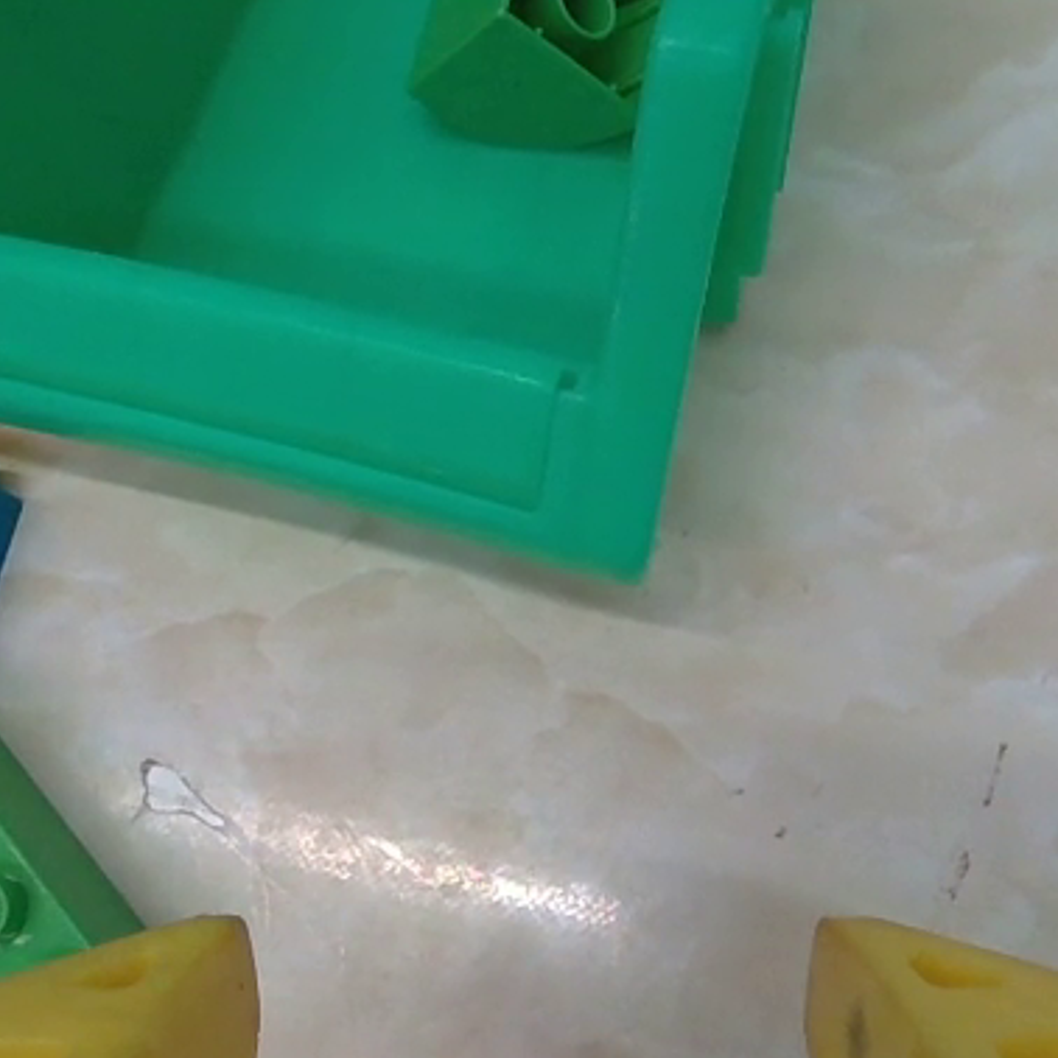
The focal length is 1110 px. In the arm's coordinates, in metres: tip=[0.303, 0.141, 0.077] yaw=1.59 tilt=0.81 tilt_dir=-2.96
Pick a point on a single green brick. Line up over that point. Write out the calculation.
Single green brick: pixel (541, 15)
Where the gripper would land: (612, 965)
Gap right in the image ≈ -0.003 m
Gap up in the image ≈ 0.145 m
Image right, in the arm's axes = (cos(yaw), sin(yaw)) = (cos(1.59), sin(1.59)) = (-0.019, 1.000)
Image up, in the arm's axes = (-sin(yaw), cos(yaw)) = (-1.000, -0.019)
Move = gap right * image right + gap up * image up = -0.003 * (-0.019, 1.000) + 0.145 * (-1.000, -0.019) = (-0.145, -0.006) m
Goal = tip + move = (0.303, 0.141) + (-0.145, -0.006) = (0.158, 0.135) m
Distance to move = sqrt((-0.145)^2 + (-0.006)^2) = 0.145 m
Lined up before the move (within 0.02 m)? 0.145 >= 0.02, so no
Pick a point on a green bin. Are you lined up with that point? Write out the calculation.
Green bin: pixel (275, 351)
Where the gripper would land: (612, 965)
Gap right in the image ≈ -0.038 m
Gap up in the image ≈ 0.077 m
Image right, in the arm's axes = (cos(yaw), sin(yaw)) = (cos(1.59), sin(1.59)) = (-0.019, 1.000)
Image up, in the arm's axes = (-sin(yaw), cos(yaw)) = (-1.000, -0.019)
Move = gap right * image right + gap up * image up = -0.038 * (-0.019, 1.000) + 0.077 * (-1.000, -0.019) = (-0.076, -0.039) m
Goal = tip + move = (0.303, 0.141) + (-0.076, -0.039) = (0.227, 0.102) m
Distance to move = sqrt((-0.076)^2 + (-0.039)^2) = 0.085 m
Lined up (within 0.02 m)? 0.085 >= 0.02, so no
